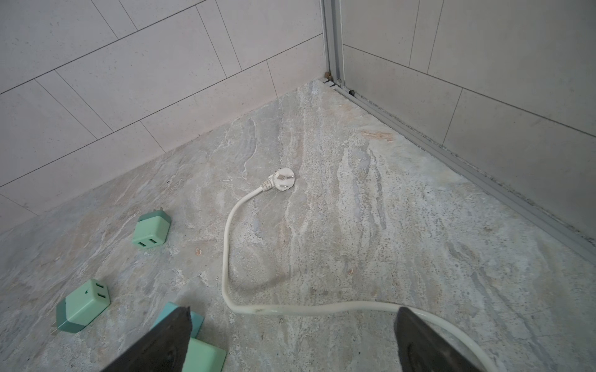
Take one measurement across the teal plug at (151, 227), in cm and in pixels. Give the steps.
Actual span ≈ 4.7 cm
Edges: (137, 223), (167, 233)
Apparent span = sqrt((167 - 137)^2 + (233 - 223)^2) = 32 px
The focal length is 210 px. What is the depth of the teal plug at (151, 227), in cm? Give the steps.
Distance from the camera = focal length * actual span / apparent span = 210 * 4.7 / 32 = 30.8 cm
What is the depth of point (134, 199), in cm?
40.9
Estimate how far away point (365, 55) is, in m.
0.427
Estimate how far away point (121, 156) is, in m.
0.493
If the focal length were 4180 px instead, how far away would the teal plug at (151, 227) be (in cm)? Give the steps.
Distance from the camera = focal length * actual span / apparent span = 4180 * 4.7 / 32 = 613.9 cm
